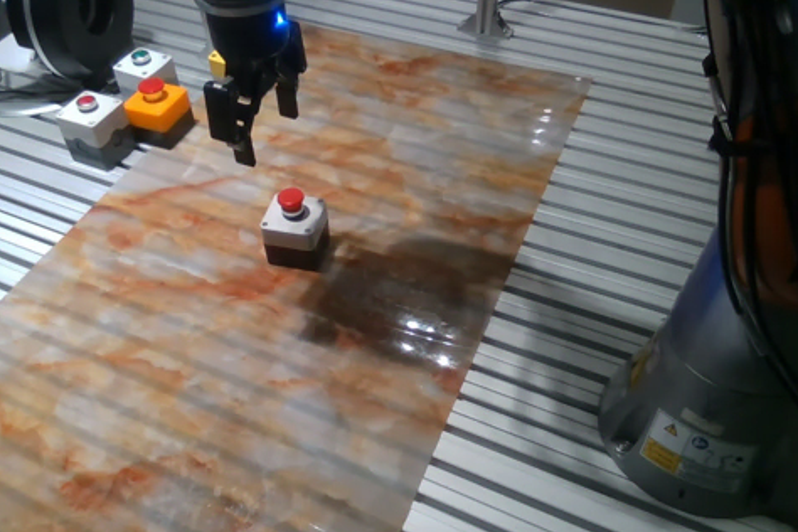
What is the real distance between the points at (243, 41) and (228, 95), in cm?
5.0
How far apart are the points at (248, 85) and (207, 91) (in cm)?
4.3
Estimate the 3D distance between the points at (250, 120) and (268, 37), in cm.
8.8
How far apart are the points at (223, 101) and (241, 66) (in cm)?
3.9
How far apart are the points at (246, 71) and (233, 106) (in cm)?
3.7
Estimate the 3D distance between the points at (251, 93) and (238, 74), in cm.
2.9
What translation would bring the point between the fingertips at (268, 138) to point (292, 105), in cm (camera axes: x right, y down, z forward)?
2.5, -3.8, 0.8
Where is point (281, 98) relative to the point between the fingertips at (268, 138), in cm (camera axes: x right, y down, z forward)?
1.4, -4.6, 0.8
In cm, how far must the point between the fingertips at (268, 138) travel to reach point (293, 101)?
4.9
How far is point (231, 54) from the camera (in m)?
0.721
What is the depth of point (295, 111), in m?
0.847
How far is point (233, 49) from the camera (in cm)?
71.6
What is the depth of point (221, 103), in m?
0.726
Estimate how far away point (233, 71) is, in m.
0.735
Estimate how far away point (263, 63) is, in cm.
75.8
